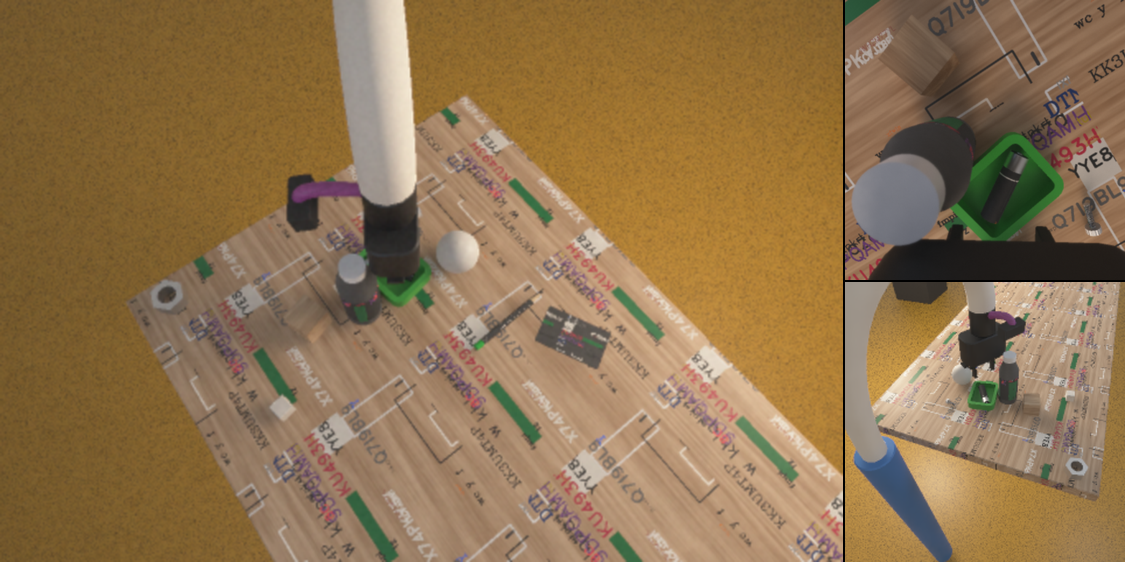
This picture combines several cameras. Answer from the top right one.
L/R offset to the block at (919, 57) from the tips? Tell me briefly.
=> 5.6 cm left.
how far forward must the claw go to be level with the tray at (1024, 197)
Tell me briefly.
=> Roughly 7.3 cm ahead of the tips.
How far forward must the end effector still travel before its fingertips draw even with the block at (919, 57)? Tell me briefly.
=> Roughly 3.5 cm.
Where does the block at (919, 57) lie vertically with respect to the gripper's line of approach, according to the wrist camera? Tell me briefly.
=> That's 11.5 cm up, gripper frame.
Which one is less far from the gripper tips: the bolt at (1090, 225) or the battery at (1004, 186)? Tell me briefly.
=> It would be the battery.
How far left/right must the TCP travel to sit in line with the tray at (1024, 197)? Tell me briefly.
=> For the tray at (1024, 197): 2.8 cm right.
